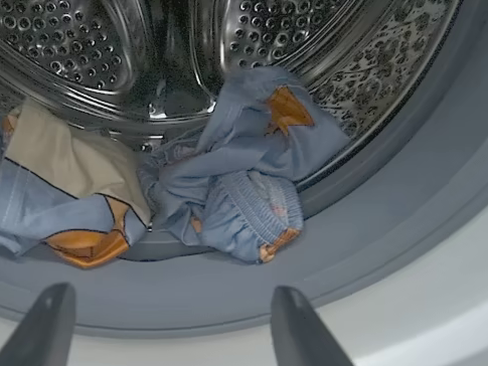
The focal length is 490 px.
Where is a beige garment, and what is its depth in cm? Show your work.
Location: (72, 157)
Endpoints: (14, 130), (141, 191)
Apparent size = √((141 - 14)² + (191 - 130)²) = 141 px
Real size ≈ 8.6 cm
Distance from the camera = focal length × real size / apparent size = 490 × 8.6 / 141 = 29.9 cm
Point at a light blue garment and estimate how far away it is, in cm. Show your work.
Location: (219, 174)
Endpoints: (179, 238), (314, 103)
Apparent size = √((314 - 179)² + (238 - 103)²) = 191 px
Real size ≈ 12.2 cm
Distance from the camera = focal length × real size / apparent size = 490 × 12.2 / 191 = 31.3 cm
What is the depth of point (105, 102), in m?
0.567
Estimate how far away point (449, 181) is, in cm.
21.5
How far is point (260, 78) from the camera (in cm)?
31.8
